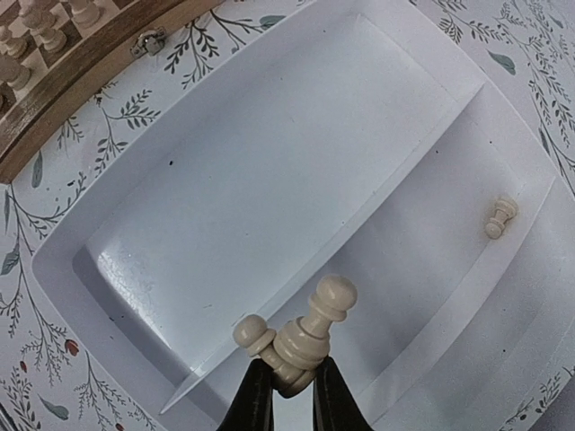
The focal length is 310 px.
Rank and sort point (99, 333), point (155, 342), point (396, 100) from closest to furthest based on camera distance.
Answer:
1. point (99, 333)
2. point (155, 342)
3. point (396, 100)

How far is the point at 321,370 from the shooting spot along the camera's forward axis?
0.257 ft

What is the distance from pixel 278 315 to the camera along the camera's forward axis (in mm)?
157

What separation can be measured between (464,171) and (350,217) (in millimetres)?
86

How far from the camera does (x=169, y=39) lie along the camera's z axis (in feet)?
0.568

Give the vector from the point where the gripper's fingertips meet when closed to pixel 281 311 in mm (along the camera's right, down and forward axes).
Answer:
(-5, 0, 64)

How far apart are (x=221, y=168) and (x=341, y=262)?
0.084m

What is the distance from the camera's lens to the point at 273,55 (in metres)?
0.165

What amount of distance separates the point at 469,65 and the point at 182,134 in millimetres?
176

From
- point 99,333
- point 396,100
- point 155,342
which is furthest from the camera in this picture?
point 396,100

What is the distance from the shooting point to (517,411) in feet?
0.531

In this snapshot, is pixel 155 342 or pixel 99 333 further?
pixel 155 342

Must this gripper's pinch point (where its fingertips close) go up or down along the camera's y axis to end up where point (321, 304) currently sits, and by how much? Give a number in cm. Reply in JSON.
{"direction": "up", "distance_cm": 2.8}

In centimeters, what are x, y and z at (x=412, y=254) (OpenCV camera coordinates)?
(7.2, 2.4, 16.7)

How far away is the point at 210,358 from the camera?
0.153 meters

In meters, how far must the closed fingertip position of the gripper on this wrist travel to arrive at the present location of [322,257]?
0.075

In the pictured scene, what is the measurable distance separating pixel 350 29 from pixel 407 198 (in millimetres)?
121

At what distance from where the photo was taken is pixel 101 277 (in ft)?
0.503

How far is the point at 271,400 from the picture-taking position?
6.8cm

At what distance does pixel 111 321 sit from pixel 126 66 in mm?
161

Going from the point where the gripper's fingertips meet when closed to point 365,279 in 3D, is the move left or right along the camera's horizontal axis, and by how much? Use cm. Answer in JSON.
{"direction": "right", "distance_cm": 4.1}

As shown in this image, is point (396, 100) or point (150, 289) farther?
point (396, 100)

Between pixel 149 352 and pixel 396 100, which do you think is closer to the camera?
pixel 149 352

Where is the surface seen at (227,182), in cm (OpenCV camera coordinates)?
(-3.3, -1.7, 16.4)

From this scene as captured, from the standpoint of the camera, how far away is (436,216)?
0.170 meters

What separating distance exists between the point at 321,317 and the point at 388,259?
9.9 centimetres

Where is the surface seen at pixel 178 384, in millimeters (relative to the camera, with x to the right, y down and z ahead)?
(-63, 99, 149)
